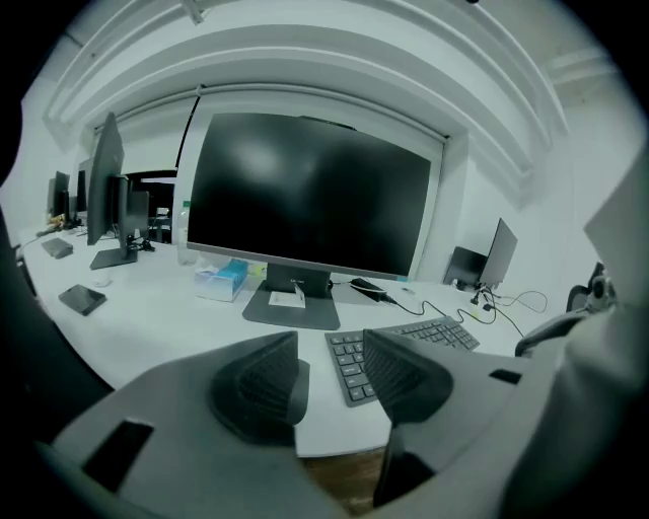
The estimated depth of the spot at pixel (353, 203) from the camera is thirty-one centimetres.
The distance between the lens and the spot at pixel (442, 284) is seventy-nine centimetres.
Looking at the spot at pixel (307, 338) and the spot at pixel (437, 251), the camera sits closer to the spot at pixel (307, 338).
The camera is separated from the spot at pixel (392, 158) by twenty-nine centimetres.
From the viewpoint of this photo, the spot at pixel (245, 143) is twenty-five centimetres away.
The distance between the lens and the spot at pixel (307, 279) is forty-one centimetres.
